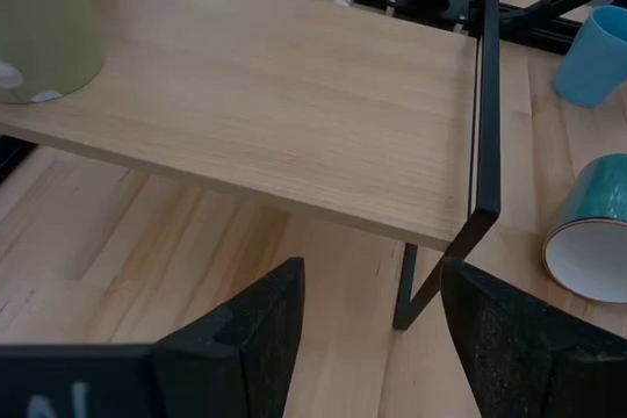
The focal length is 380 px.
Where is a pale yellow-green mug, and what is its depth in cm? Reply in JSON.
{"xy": [36, 47], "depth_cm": 18.8}
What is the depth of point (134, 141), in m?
0.205
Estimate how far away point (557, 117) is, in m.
0.495
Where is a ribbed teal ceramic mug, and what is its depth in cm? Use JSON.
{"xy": [612, 239], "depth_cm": 30.4}
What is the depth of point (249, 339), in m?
0.060
